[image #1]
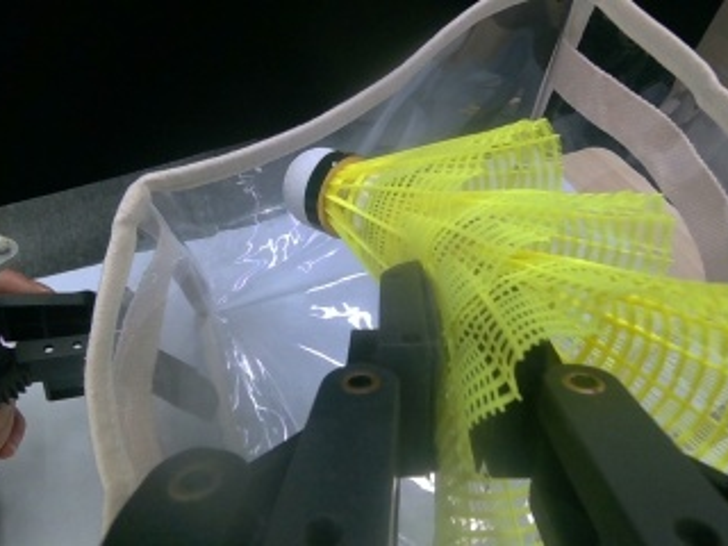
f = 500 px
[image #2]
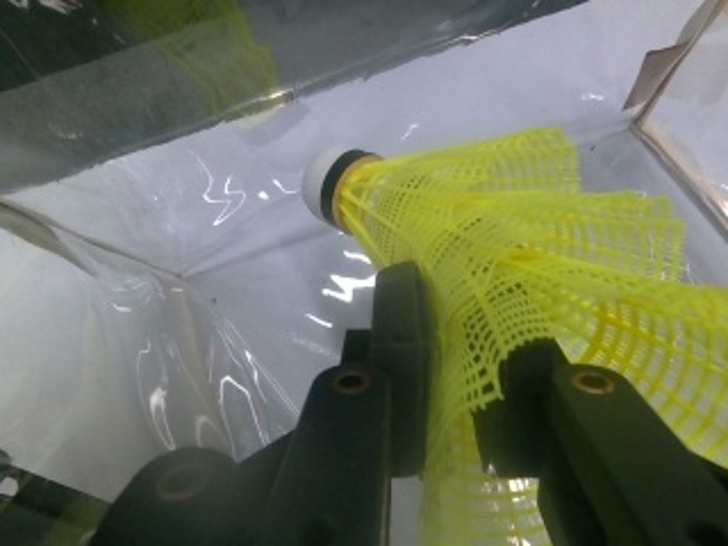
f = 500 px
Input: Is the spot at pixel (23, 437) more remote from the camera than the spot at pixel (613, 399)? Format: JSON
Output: {"result": true}
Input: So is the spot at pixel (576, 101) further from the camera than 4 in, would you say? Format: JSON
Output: {"result": true}
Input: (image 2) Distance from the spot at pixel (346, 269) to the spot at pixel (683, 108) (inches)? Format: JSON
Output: {"result_in": 7.5}
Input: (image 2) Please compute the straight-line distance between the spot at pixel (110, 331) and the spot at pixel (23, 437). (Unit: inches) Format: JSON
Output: {"result_in": 1.9}
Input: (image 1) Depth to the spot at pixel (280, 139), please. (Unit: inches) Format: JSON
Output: {"result_in": 7.1}
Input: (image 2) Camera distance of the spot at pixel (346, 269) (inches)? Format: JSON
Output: {"result_in": 8.6}
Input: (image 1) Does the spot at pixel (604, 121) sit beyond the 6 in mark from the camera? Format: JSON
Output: {"result": true}
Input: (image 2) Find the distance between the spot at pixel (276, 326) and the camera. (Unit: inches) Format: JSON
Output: {"result_in": 8.2}
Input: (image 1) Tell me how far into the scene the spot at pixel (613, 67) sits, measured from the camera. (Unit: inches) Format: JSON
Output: {"result_in": 9.3}
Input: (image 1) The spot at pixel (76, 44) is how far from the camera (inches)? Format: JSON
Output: {"result_in": 29.5}
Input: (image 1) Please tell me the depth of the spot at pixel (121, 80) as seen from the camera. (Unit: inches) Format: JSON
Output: {"result_in": 31.9}
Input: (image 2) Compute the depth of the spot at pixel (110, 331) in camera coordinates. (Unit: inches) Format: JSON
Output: {"result_in": 8.5}
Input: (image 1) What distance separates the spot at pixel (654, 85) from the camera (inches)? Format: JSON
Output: {"result_in": 8.4}
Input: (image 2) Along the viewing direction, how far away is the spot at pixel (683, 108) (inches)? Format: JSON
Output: {"result_in": 9.5}
